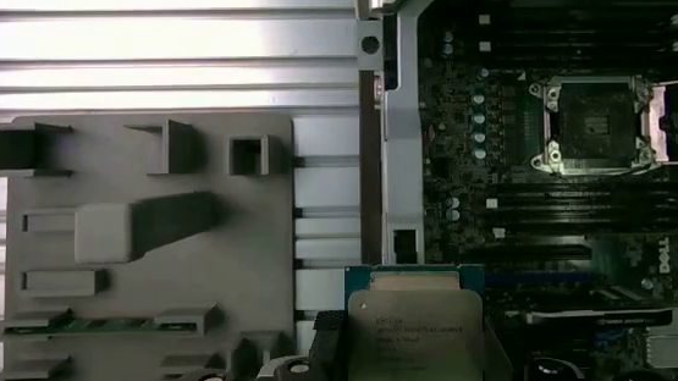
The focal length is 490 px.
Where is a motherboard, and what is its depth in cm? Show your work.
Location: (600, 167)
Edge pixels: (598, 12), (598, 379)
Apparent span = 379 - 12 = 367 px
Real span: about 27.8 cm
Depth = focal length * real span / apparent span = 490 * 27.8 / 367 = 37.1 cm
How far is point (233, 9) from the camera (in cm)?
39.0
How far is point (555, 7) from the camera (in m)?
0.37
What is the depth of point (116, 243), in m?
0.23
